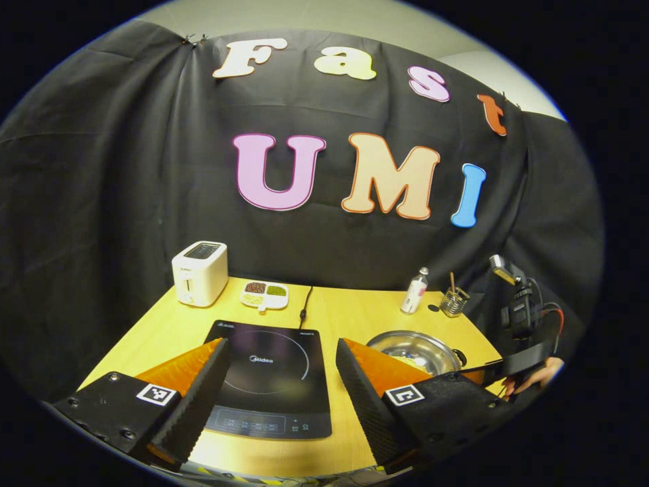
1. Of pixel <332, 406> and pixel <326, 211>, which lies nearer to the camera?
Pixel <332, 406>.
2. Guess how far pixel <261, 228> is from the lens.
0.785 meters.
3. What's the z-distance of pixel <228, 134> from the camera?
0.668 meters.
